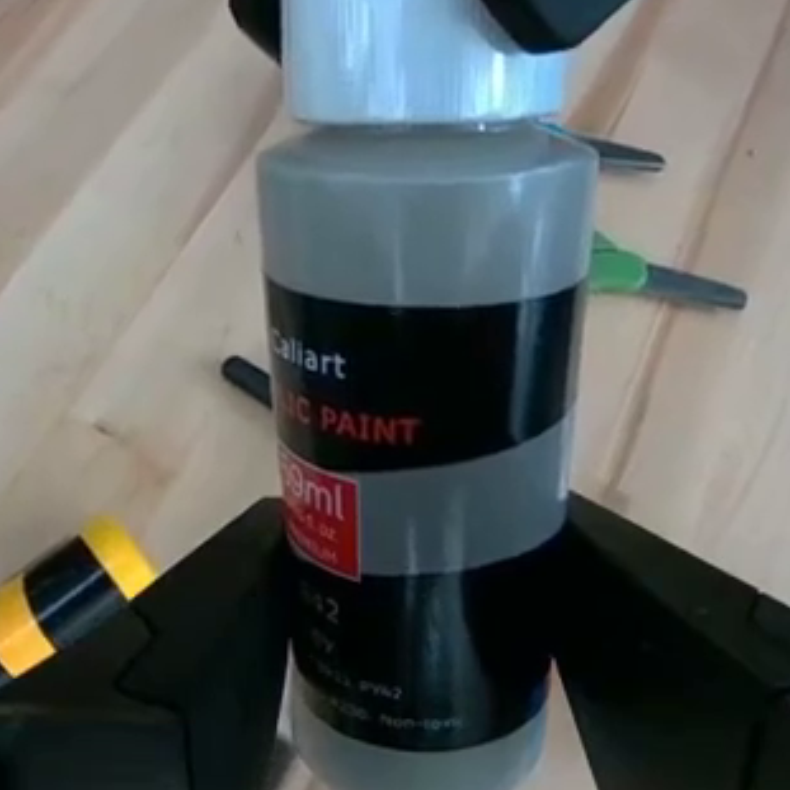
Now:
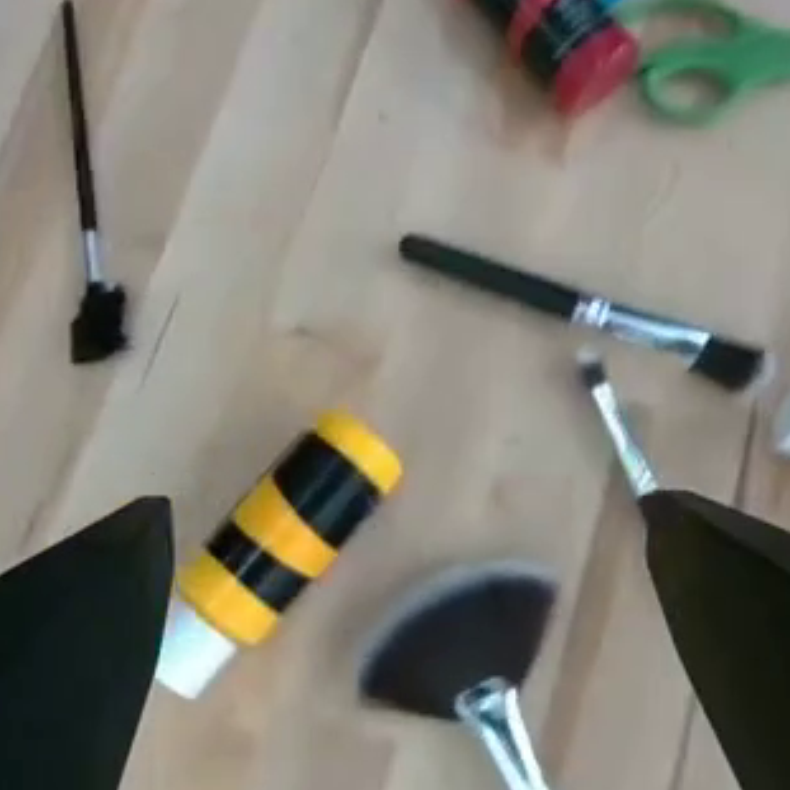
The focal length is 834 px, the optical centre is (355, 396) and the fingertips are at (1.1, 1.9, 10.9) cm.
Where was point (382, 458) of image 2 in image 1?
[141, 580]
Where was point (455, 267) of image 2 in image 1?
[271, 400]
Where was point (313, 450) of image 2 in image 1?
[73, 560]
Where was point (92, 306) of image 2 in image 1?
out of view
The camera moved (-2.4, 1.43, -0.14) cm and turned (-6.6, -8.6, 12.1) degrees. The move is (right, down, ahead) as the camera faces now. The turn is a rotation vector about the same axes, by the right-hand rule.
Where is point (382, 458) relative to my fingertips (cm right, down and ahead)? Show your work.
Same point in image 1: (141, 580)
Lens distortion: small
With the camera's turn undone = (141, 580) rotated by (6.6, 8.6, -12.1) degrees = (304, 505)
Parallax in x = 304 - 382 = -78 px
Pixels from centre = 304 - 355 = -51 px
Depth = (focal length · move right - pixels from centre · move ahead) / parallax = (834 · (-2.4) - (-51) · (-0.14)) / (-78) = (-2001.6 - 7.14) / (-78) = -2008.74 / (-78) = 25.8 cm
Right of the camera = (x - centre x) · depth / focal length = (382 - 355) · 25.8 / 834 = 0.8 cm
Down from the camera = (y - centre y) · depth / focal length = (458 - 396) · 25.8 / 834 = 1.9 cm
Offset = (right, down, depth) - fingertips = (0.8, 1.9, 25.8) - (1.1, 1.9, 10.9) = (-0.3, 0.0, 14.9) cm
Between the fingers? no
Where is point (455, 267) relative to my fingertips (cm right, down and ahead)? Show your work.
Same point in image 1: (271, 400)
Lens distortion: small
With the camera's turn undone = (271, 400) rotated by (6.6, 8.6, -12.1) degrees = (388, 309)
Parallax in x = 388 - 455 = -67 px
Pixels from centre = 388 - 355 = 33 px
Depth = (focal length · move right - pixels from centre · move ahead) / parallax = (834 · (-2.4) - 33 · (-0.14)) / (-67) = (-2001.6 - (-4.62)) / (-67) = -1996.98 / (-67) = 29.8 cm
Right of the camera = (x - centre x) · depth / focal length = (455 - 355) · 29.8 / 834 = 3.6 cm
Down from the camera = (y - centre y) · depth / focal length = (267 - 396) · 29.8 / 834 = -4.6 cm
Offset = (right, down, depth) - fingertips = (3.6, -4.6, 29.8) - (1.1, 1.9, 10.9) = (2.5, -6.5, 18.9) cm
Between the fingers? no
